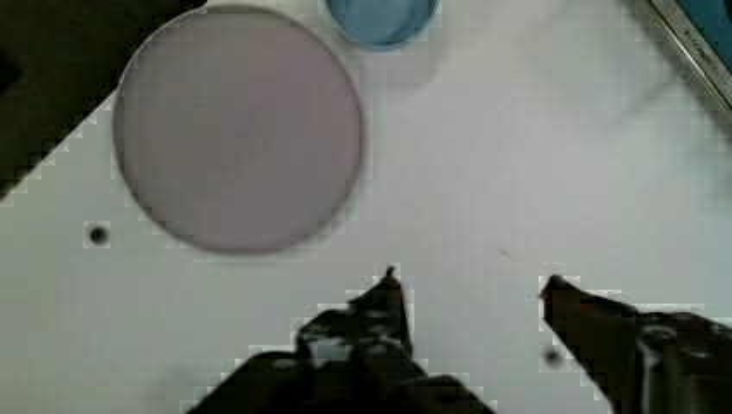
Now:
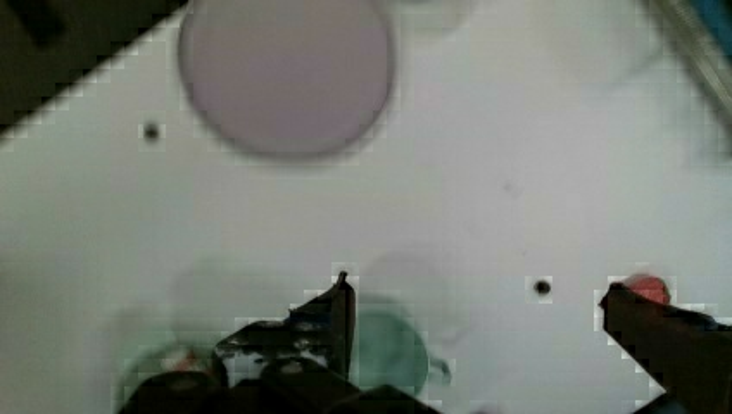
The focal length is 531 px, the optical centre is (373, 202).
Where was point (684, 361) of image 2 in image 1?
on the gripper
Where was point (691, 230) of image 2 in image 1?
out of view
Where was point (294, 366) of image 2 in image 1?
on the gripper
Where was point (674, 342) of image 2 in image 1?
on the gripper
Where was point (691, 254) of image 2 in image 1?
out of view
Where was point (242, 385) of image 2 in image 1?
on the gripper
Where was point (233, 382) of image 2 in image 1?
on the gripper
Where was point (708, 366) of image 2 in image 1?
on the gripper
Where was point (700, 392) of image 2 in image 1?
on the gripper
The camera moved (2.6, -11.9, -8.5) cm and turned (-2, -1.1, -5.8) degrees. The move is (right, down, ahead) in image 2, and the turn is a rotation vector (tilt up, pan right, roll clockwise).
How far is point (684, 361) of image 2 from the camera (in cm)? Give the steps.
Same point in image 1: it moves with the camera, so can't triangulate
Depth: about 12.9 cm
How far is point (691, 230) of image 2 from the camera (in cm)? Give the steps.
Same point in image 1: out of view, so can't triangulate
Depth: about 59.5 cm
